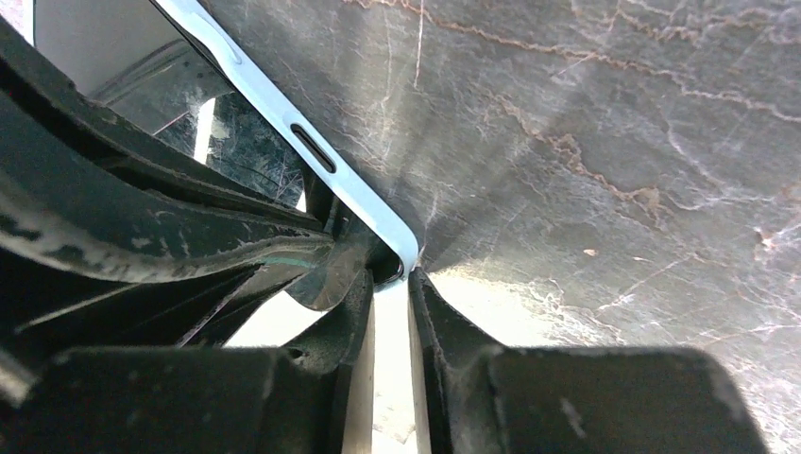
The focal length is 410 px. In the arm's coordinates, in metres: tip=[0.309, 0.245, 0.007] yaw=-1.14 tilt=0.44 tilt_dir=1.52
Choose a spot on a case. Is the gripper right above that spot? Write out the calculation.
Case: pixel (401, 248)
Going straight down, the gripper lands at: (395, 271)
Error right in the picture ≈ 0.004 m
Error up in the picture ≈ 0.015 m
Picture right, in the arm's axes = (cos(yaw), sin(yaw)) = (cos(-1.14), sin(-1.14)) = (0.418, -0.909)
Picture up, in the arm's axes = (-sin(yaw), cos(yaw)) = (0.909, 0.418)
Move = error right × picture right + error up × picture up = 0.004 × (0.418, -0.909) + 0.015 × (0.909, 0.418) = (0.015, 0.003) m
Goal = tip + move = (0.309, 0.245) + (0.015, 0.003) = (0.324, 0.248) m
Distance to move = √(0.015² + 0.003²) = 0.015 m
Lined up (within 0.02 m)? 0.015 < 0.02, so yes
